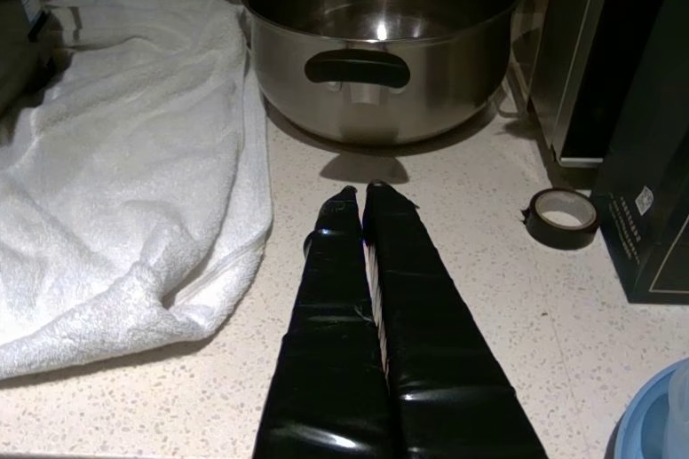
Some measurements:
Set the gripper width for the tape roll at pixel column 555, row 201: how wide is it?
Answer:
5.1 centimetres
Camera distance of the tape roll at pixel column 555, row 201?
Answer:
44.7 centimetres
